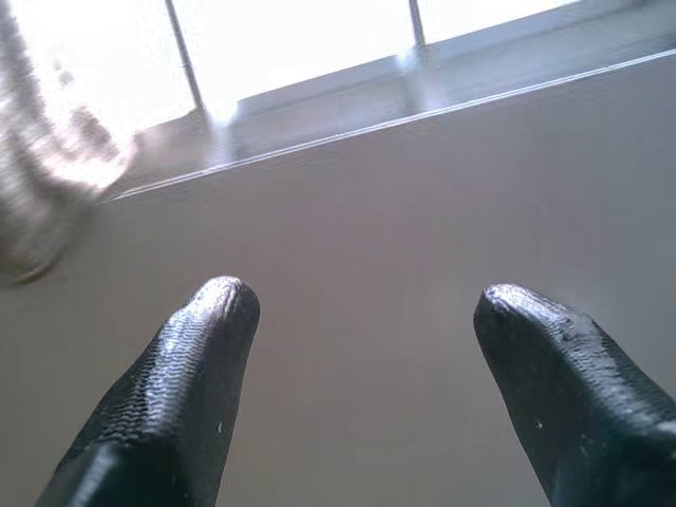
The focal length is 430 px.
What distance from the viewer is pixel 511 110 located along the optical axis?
0.873 ft

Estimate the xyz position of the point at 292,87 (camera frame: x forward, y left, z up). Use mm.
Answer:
(373, 43, 144)

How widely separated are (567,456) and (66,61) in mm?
386

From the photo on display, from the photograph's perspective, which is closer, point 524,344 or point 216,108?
point 524,344

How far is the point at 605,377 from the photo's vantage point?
63 millimetres

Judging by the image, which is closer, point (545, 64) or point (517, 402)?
point (517, 402)

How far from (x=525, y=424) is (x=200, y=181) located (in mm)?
280

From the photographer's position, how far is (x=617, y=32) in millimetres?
325

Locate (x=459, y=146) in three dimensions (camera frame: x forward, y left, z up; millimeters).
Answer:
(277, -76, 68)

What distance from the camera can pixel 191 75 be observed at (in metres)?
0.377

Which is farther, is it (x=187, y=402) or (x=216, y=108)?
(x=216, y=108)

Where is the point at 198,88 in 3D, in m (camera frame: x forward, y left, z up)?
(0.380, 0.127, 0.146)

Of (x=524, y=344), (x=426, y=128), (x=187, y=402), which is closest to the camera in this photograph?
(x=187, y=402)

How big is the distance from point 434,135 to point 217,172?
0.153 metres

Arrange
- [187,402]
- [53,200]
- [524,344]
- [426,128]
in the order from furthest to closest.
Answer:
1. [53,200]
2. [426,128]
3. [524,344]
4. [187,402]

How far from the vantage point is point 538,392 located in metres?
0.076

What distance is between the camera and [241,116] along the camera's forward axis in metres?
0.381

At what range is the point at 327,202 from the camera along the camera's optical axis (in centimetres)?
30.1

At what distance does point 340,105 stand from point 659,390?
1.130 ft

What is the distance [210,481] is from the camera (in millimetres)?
69

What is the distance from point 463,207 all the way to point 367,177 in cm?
6.7

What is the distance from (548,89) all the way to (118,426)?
11.16 inches

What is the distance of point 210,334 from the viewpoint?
0.247 ft
